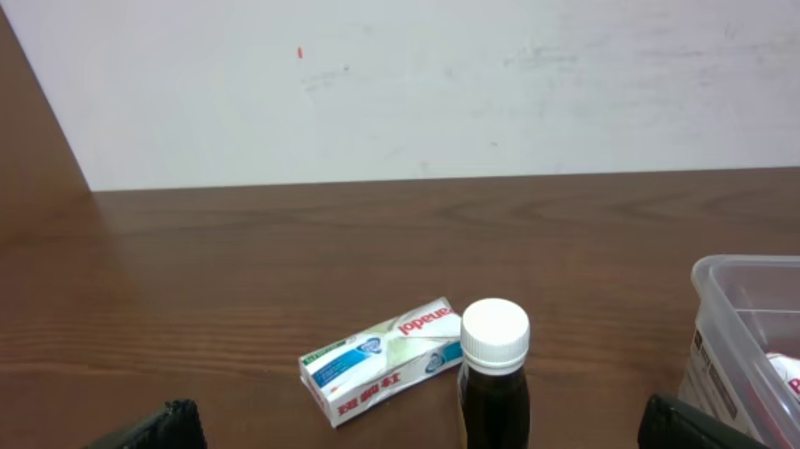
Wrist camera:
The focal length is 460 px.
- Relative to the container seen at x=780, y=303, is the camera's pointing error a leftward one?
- yes
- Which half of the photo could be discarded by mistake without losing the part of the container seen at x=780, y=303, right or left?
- left
